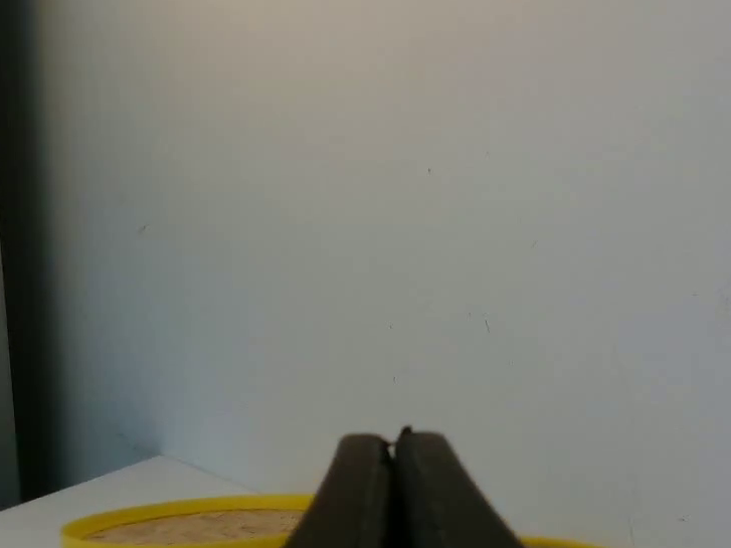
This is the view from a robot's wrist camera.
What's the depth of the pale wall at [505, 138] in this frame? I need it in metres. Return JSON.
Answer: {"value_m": 0.664}
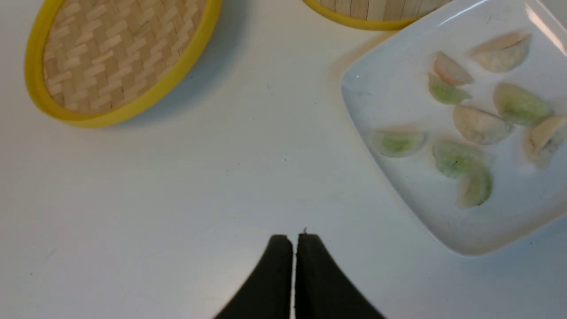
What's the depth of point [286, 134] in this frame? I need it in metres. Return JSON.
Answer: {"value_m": 0.434}
